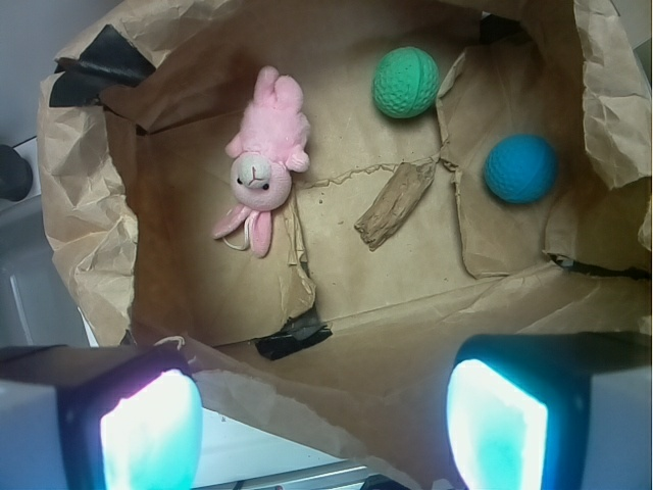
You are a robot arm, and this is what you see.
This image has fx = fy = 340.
Q: Let me check the distance from the paper bag at (82, 204) to point (339, 32). Answer in mm.
A: ~177 mm
Q: Estimate the camera's range to the paper bag at (82, 204). Answer in mm.
A: ~127 mm
Q: how far away is point (299, 145) from the camera in this shot
Answer in mm.
A: ~195 mm
Q: Find the distance between point (322, 250) and the camera. Answer in mm.
A: ~223 mm
Q: What is the depth value of point (260, 320) in mm?
A: ~224 mm
Q: Please tell me whether point (618, 41) or point (31, 109) is farther from the camera.
A: Point (31, 109)
